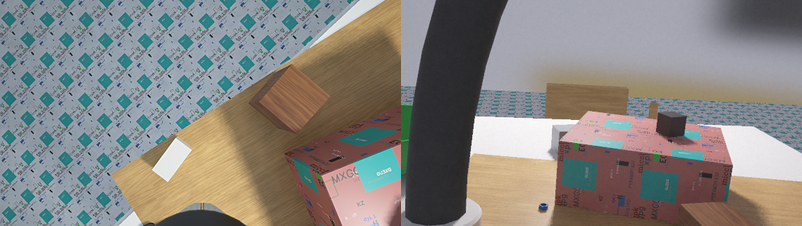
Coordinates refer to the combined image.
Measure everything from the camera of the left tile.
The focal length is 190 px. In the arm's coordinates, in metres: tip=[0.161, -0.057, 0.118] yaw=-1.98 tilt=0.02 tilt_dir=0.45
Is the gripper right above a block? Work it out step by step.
Block: pixel (172, 158)
Where the gripper would land: (204, 167)
Error right in the picture ≈ -0.040 m
Error up in the picture ≈ 0.013 m
Picture right, in the arm's axes = (cos(yaw), sin(yaw)) = (cos(-1.98), sin(-1.98)) = (-0.398, -0.917)
Picture up, in the arm's axes = (-sin(yaw), cos(yaw)) = (0.917, -0.398)
Move = error right × picture right + error up × picture up = -0.040 × (-0.398, -0.917) + 0.013 × (0.917, -0.398) = (0.028, 0.032) m
Target = tip + move = (0.161, -0.057) + (0.028, 0.032) = (0.189, -0.025) m
Distance to move = √(0.028² + 0.032²) = 0.043 m
Lined up (within 0.02 m)? 0.043 ≥ 0.02, so no
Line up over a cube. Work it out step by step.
Cube: pixel (289, 99)
Where the gripper would land: (204, 167)
Error right in the picture ≈ 0.087 m
Error up in the picture ≈ 0.090 m
Picture right, in the arm's axes = (cos(yaw), sin(yaw)) = (cos(-1.98), sin(-1.98)) = (-0.398, -0.917)
Picture up, in the arm's axes = (-sin(yaw), cos(yaw)) = (0.917, -0.398)
Move = error right × picture right + error up × picture up = 0.087 × (-0.398, -0.917) + 0.090 × (0.917, -0.398) = (0.048, -0.116) m
Target = tip + move = (0.161, -0.057) + (0.048, -0.116) = (0.209, -0.173) m
Distance to move = √(0.048² + (-0.116)²) = 0.126 m
Lined up before the move (within 0.02 m)? 0.126 ≥ 0.02, so no
